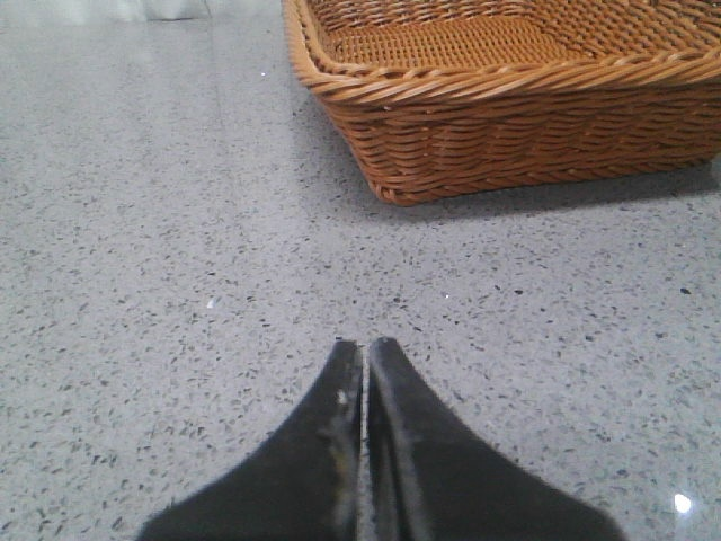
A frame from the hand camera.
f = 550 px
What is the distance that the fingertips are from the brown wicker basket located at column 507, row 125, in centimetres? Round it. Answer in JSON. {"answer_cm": 14}
